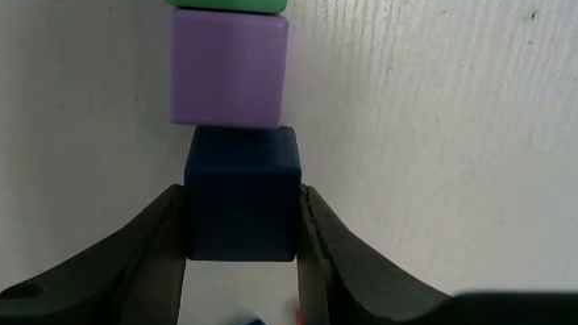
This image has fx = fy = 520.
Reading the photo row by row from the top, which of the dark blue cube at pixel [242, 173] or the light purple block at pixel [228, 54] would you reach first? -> The light purple block
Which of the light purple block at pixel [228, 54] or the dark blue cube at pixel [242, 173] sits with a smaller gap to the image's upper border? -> The light purple block
